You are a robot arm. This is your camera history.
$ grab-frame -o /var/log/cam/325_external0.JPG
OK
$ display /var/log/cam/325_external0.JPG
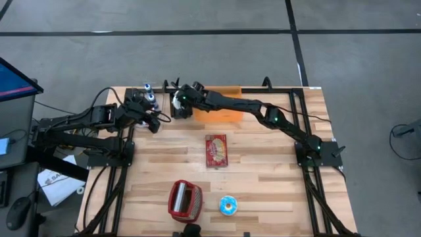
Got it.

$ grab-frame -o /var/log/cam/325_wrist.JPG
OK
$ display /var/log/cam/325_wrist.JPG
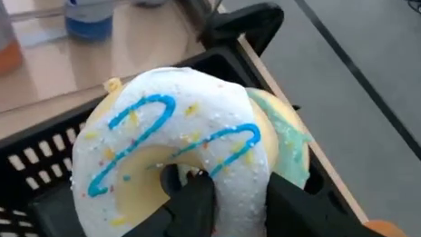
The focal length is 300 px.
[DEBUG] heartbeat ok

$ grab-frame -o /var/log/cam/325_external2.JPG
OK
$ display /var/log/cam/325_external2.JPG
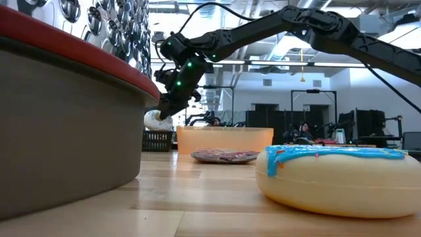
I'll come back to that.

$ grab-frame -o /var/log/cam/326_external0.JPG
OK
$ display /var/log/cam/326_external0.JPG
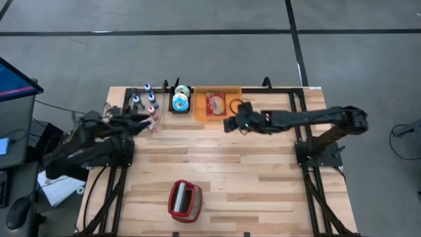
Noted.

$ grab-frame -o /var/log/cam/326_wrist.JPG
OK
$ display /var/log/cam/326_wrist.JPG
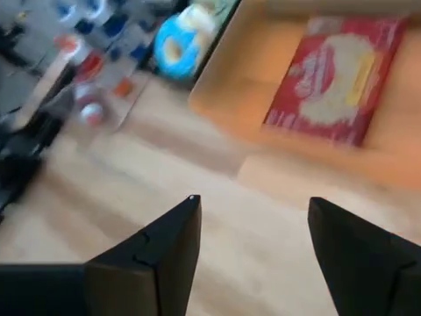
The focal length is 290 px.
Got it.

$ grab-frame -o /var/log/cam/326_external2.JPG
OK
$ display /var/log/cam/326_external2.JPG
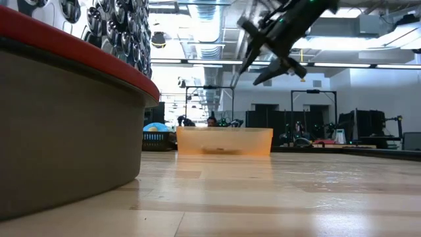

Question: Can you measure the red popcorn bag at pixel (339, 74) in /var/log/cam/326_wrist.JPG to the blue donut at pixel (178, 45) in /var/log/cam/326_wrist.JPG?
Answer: roughly 193 millimetres

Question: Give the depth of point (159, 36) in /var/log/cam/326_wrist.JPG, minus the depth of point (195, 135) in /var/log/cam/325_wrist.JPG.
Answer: 271 millimetres

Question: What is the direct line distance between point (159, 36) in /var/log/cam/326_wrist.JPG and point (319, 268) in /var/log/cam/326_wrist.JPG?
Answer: roughly 322 millimetres

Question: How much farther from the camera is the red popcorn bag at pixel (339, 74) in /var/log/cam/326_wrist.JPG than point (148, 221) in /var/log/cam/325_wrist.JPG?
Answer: 224 millimetres

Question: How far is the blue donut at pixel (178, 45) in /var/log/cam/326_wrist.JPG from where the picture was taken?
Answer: roughly 355 millimetres

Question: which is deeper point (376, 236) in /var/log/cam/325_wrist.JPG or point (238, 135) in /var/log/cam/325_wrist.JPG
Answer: point (238, 135) in /var/log/cam/325_wrist.JPG

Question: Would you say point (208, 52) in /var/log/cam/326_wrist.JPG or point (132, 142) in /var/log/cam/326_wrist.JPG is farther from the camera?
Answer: point (132, 142) in /var/log/cam/326_wrist.JPG

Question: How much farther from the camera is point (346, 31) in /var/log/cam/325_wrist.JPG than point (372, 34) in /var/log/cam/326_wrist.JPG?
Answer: 1579 millimetres

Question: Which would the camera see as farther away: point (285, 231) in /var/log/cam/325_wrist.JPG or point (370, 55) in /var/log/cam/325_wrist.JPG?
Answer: point (370, 55) in /var/log/cam/325_wrist.JPG

